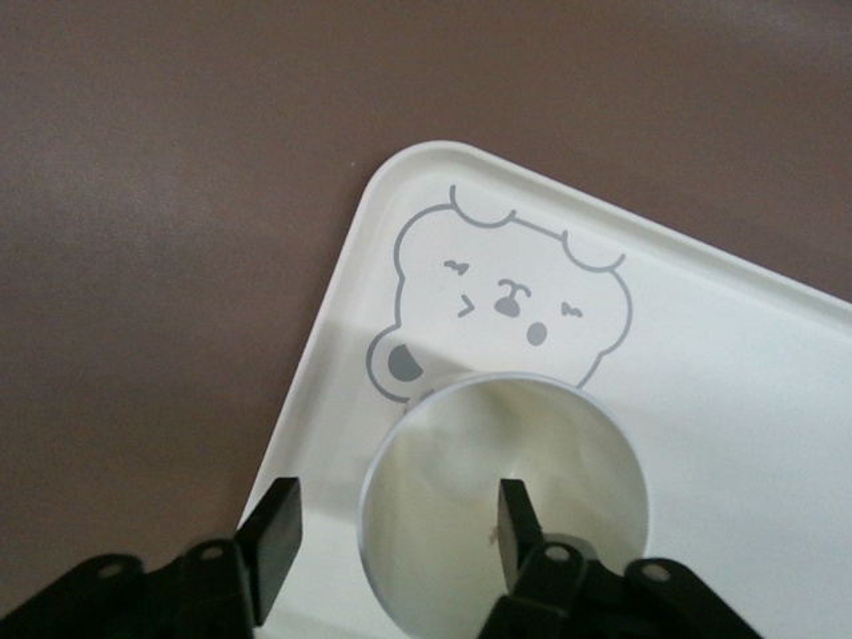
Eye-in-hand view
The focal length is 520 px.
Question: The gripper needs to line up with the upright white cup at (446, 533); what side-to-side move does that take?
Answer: right by 1.6 cm

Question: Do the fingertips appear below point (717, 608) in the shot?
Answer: no

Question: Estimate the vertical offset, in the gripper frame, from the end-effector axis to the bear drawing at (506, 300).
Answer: up by 6.8 cm

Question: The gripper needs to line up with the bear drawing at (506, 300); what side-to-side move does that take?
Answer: right by 4.2 cm

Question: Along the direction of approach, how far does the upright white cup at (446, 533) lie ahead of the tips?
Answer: 2.1 cm

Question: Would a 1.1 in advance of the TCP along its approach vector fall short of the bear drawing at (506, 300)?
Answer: yes

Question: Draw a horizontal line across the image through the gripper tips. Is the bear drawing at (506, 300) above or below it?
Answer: above

